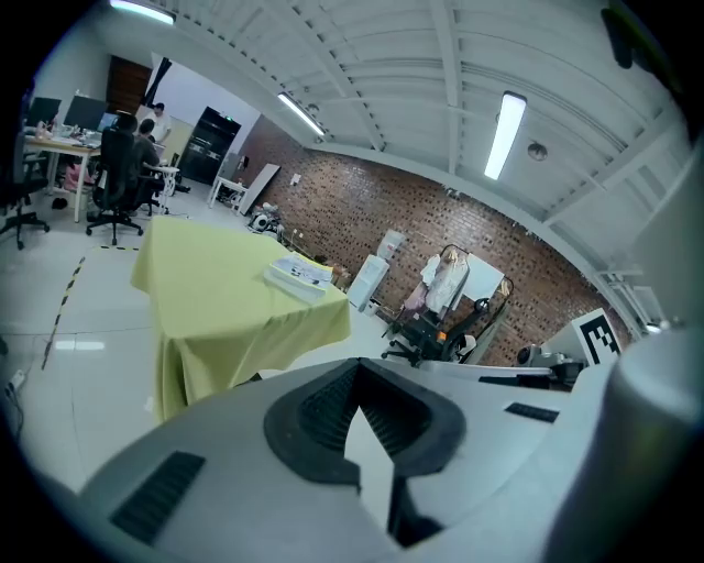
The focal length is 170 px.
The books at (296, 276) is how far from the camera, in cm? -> 49.3 cm.
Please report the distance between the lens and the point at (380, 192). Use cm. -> 286.7 cm.
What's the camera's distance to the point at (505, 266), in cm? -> 199.2 cm.
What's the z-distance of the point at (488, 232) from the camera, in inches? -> 82.7 in.
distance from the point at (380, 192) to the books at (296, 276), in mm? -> 2932 mm.
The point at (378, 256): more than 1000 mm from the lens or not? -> Yep.
